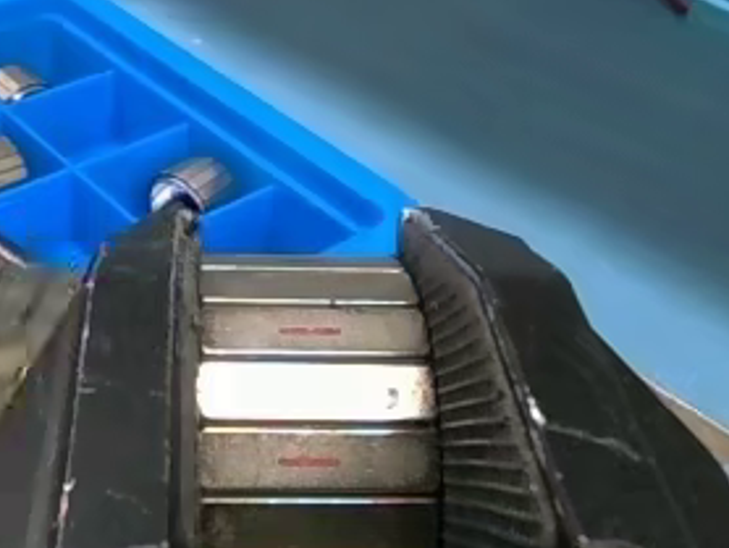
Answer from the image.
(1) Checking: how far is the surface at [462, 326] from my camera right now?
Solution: I'd say 3.2 in.
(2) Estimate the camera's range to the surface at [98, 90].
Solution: Roughly 16.0 in from the viewpoint.
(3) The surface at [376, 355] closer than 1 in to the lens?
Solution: No.
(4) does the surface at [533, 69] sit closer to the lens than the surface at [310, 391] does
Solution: No.
